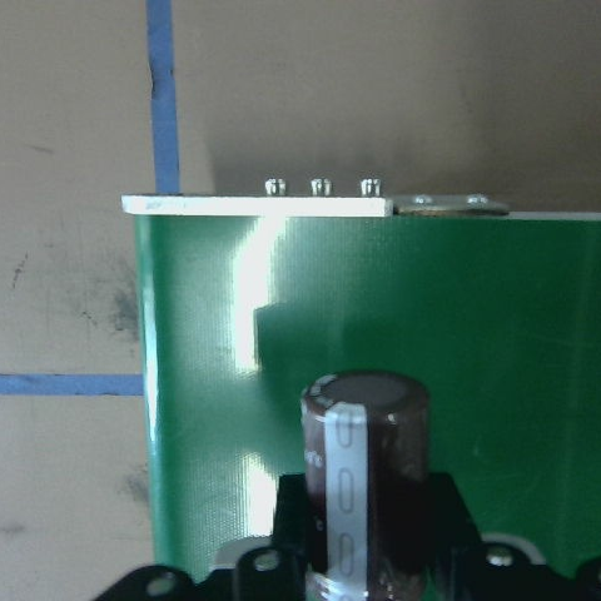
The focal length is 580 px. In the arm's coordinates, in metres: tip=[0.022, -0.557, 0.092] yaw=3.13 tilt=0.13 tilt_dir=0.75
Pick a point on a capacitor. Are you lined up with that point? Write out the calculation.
Capacitor: pixel (363, 418)
Going straight down, the gripper lands at: (363, 510)
Gap right in the picture ≈ 0.000 m
Gap up in the picture ≈ 0.039 m
Picture right, in the arm's axes = (cos(yaw), sin(yaw)) = (cos(3.13), sin(3.13)) = (-1.000, 0.012)
Picture up, in the arm's axes = (-sin(yaw), cos(yaw)) = (-0.012, -1.000)
Move = gap right × picture right + gap up × picture up = 0.000 × (-1.000, 0.012) + 0.039 × (-0.012, -1.000) = (0.000, -0.039) m
New position = tip + move = (0.022, -0.557) + (0.000, -0.039) = (0.022, -0.596) m
Length of the move = √(0.000² + (-0.039)²) = 0.039 m
Lined up (within 0.02 m)? 0.039 ≥ 0.02, so no
